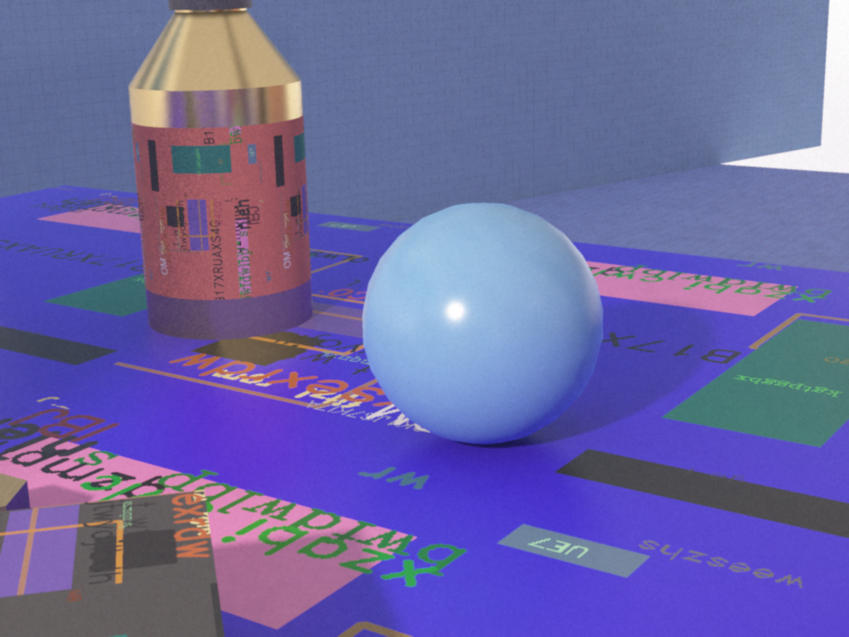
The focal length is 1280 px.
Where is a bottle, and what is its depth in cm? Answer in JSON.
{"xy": [221, 178], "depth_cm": 44.9}
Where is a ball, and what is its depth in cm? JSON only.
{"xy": [482, 323], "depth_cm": 32.2}
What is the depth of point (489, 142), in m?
4.15
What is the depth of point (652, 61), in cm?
455.6
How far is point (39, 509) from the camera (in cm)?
24.4
